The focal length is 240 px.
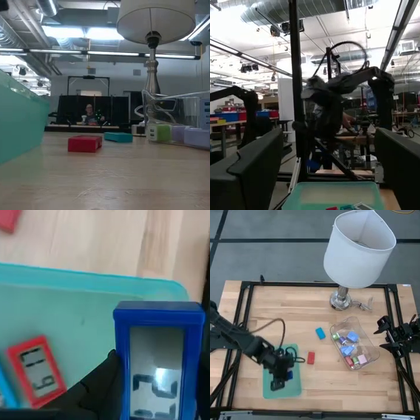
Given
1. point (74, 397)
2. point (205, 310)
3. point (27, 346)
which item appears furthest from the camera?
point (205, 310)

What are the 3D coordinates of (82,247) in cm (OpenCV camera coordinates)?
(-2.3, -7.2, 26.0)

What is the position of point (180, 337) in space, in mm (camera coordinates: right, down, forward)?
(29, 9, 90)

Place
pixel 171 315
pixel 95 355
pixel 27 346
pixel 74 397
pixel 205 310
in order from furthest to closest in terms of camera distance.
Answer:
pixel 205 310
pixel 95 355
pixel 27 346
pixel 171 315
pixel 74 397

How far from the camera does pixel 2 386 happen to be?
0.725 feet

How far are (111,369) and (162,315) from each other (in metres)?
0.027

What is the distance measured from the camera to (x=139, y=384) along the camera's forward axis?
98mm

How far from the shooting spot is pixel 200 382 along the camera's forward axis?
0.085 m

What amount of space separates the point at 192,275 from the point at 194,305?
0.225 m

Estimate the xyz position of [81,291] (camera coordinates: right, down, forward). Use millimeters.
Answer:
(-24, -25, 260)

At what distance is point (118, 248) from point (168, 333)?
199mm

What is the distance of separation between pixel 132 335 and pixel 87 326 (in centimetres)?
17.1

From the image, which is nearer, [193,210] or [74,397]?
[74,397]

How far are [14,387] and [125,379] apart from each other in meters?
0.174

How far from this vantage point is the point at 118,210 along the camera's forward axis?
27.1 centimetres

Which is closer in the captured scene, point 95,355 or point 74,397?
point 74,397

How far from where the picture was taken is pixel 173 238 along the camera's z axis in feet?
0.955

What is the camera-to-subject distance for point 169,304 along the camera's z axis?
95 mm

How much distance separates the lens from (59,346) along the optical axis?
0.831 feet

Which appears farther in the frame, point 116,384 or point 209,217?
point 209,217

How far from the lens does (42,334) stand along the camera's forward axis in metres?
0.248

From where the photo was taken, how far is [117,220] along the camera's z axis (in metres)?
0.271
